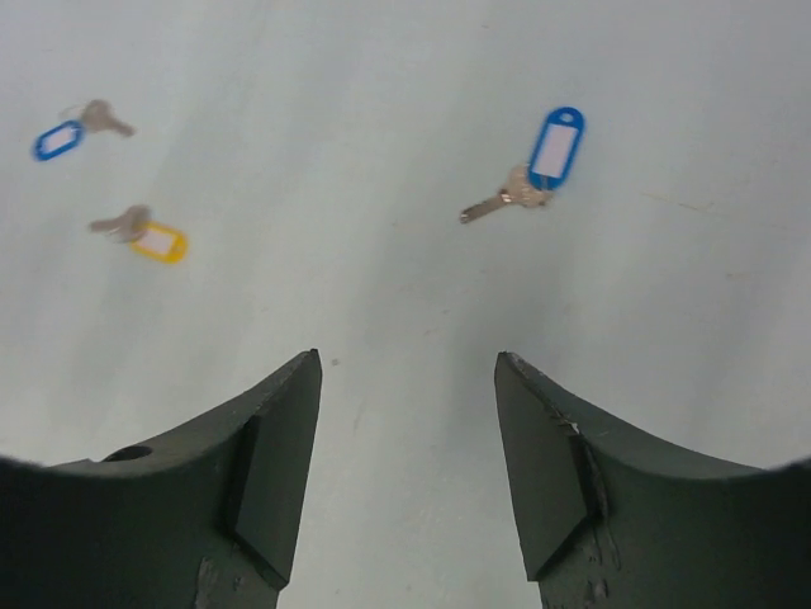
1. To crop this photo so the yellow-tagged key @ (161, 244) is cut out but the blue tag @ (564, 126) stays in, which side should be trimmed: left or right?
Left.
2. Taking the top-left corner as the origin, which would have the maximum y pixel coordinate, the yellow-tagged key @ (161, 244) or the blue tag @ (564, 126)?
The yellow-tagged key.
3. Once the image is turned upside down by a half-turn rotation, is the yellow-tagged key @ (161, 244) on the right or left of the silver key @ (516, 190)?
Right.
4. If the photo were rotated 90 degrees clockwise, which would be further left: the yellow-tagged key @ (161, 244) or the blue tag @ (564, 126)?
The yellow-tagged key.
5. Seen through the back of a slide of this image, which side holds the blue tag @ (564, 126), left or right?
Left.
